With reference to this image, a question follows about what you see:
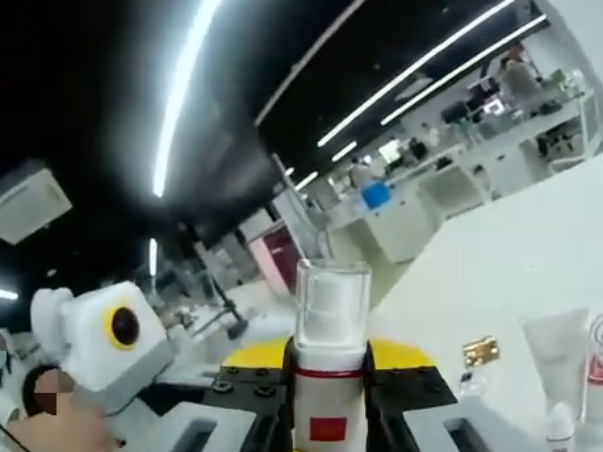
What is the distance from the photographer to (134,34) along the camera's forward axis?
1.431 metres

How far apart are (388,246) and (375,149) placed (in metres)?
2.944

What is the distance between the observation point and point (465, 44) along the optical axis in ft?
11.738

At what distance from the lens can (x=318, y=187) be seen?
5.637 metres

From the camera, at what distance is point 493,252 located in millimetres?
633

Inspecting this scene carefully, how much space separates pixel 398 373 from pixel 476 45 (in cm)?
577.9

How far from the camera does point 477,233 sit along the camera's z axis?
824mm

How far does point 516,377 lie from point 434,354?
196mm

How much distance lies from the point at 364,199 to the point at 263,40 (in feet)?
7.053

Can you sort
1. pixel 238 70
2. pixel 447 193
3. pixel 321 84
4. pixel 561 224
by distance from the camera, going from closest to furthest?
1. pixel 561 224
2. pixel 447 193
3. pixel 238 70
4. pixel 321 84

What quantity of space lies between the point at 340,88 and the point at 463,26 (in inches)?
94.38

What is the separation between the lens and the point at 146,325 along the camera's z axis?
0.152m

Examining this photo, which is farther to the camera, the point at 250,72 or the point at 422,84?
the point at 422,84

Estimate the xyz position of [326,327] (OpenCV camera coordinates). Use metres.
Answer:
(0.008, 0.036, 0.094)

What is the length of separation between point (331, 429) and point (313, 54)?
3303mm

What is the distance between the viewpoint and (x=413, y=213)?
263.4cm

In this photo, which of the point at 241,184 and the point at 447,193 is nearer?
the point at 241,184

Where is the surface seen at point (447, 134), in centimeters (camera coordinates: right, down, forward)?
(276.5, -175.9, 460.1)

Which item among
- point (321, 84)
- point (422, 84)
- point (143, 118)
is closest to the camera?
point (143, 118)

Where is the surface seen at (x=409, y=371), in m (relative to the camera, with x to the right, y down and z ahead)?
(0.034, 0.049, 0.078)

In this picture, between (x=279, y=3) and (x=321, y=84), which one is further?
(x=321, y=84)

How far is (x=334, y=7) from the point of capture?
7.144ft

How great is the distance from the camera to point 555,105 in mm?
1702
